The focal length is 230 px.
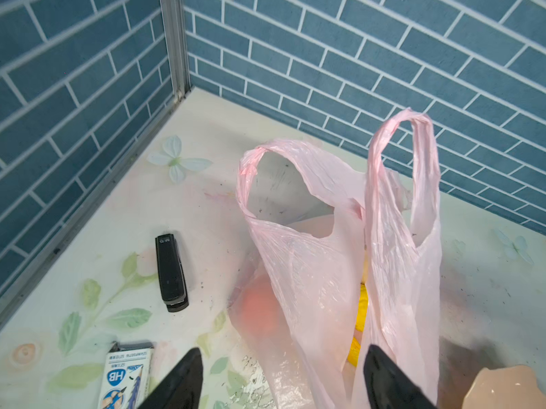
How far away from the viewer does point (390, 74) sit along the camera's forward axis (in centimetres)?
48.5

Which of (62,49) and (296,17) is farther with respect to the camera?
(296,17)

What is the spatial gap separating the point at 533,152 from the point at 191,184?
77.0 cm

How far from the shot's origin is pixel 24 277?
31.5 cm

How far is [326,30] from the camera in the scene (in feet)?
1.51

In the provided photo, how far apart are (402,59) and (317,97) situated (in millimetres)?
181

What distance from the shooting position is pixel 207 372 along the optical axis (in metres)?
0.30

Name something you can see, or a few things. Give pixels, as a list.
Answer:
- plastic bag (317, 283)

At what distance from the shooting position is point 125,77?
0.45m

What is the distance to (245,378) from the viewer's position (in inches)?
12.10

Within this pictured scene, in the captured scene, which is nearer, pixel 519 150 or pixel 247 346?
pixel 247 346

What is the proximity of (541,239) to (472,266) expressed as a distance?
34.8 cm

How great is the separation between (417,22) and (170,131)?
50.0cm

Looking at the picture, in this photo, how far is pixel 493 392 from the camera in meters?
0.33

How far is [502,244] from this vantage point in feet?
1.86

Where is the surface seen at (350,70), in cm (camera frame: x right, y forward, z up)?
(16.8, 49.9, 26.5)

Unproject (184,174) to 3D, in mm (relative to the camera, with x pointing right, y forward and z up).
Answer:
(-165, 445, 51)

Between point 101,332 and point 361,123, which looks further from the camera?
point 361,123
